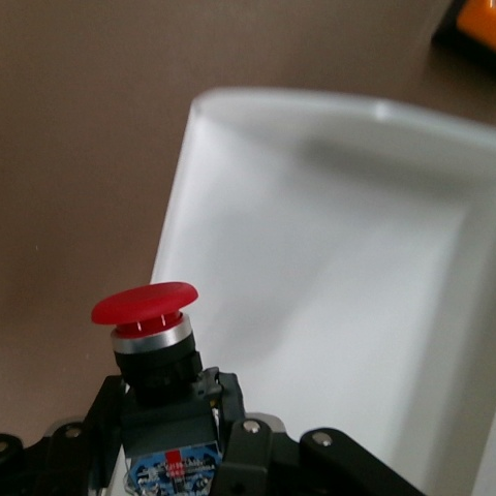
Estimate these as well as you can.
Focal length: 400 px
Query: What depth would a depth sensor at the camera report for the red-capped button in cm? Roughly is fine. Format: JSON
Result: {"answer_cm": 13}
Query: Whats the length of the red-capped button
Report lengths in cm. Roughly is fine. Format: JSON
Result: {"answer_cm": 4}
